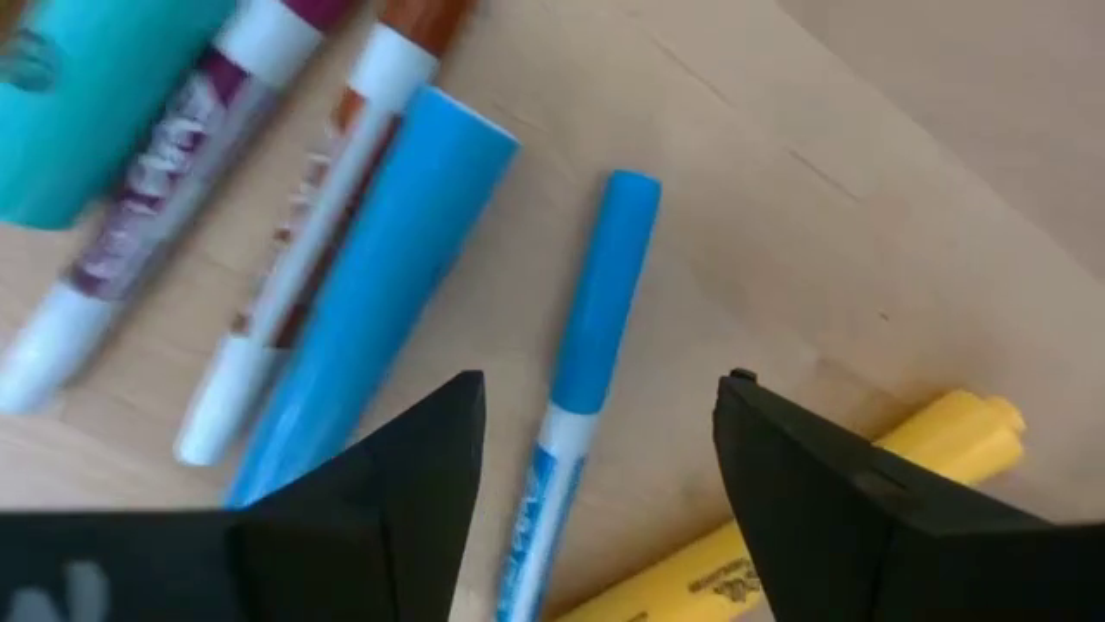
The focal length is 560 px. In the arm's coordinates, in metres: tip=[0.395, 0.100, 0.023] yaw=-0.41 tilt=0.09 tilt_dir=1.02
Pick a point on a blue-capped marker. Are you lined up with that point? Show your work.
Blue-capped marker: pixel (631, 204)
Where the gripper would land: (607, 393)
Gap right in the image: about 0.003 m
Gap up in the image: about 0.038 m
Image right, in the arm's axes = (cos(yaw), sin(yaw)) = (cos(-0.41), sin(-0.41)) = (0.917, -0.399)
Image up, in the arm's axes = (-sin(yaw), cos(yaw)) = (0.399, 0.917)
Move = gap right * image right + gap up * image up = 0.003 * (0.917, -0.399) + 0.038 * (0.399, 0.917) = (0.018, 0.034) m
New position = tip + move = (0.395, 0.100) + (0.018, 0.034) = (0.413, 0.134) m
Length of the move = sqrt(0.018^2 + 0.034^2) = 0.038 m
Lined up (within 0.02 m)? 0.038 >= 0.02, so no
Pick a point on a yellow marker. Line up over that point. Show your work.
Yellow marker: pixel (957, 439)
Where the gripper would land: (607, 393)
Gap right in the image: about 0.077 m
Gap up in the image: about -0.012 m
Image right, in the arm's axes = (cos(yaw), sin(yaw)) = (cos(-0.41), sin(-0.41)) = (0.917, -0.399)
Image up, in the arm's axes = (-sin(yaw), cos(yaw)) = (0.399, 0.917)
Move = gap right * image right + gap up * image up = 0.077 * (0.917, -0.399) + (-0.012) * (0.399, 0.917) = (0.066, -0.042) m
New position = tip + move = (0.395, 0.100) + (0.066, -0.042) = (0.461, 0.058) m
Length of the move = sqrt(0.066^2 + (-0.042)^2) = 0.078 m
Lined up before the move (within 0.02 m)? 0.078 >= 0.02, so no
